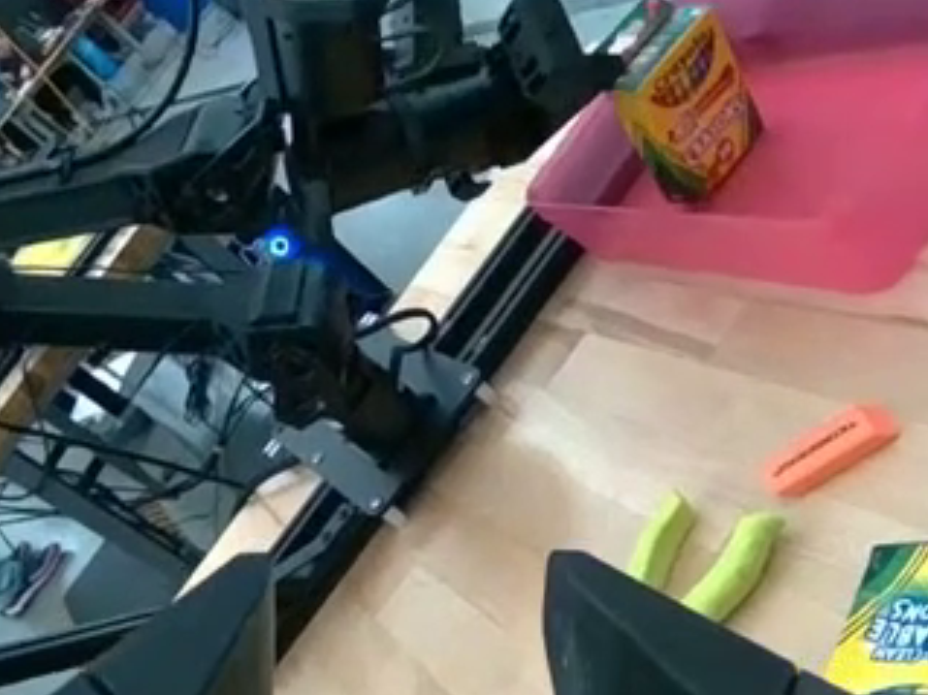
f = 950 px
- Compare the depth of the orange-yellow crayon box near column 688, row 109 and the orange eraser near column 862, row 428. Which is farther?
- the orange-yellow crayon box
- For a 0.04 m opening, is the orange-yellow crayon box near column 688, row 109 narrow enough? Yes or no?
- no
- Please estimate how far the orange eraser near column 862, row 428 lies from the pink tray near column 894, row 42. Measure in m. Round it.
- 0.28 m
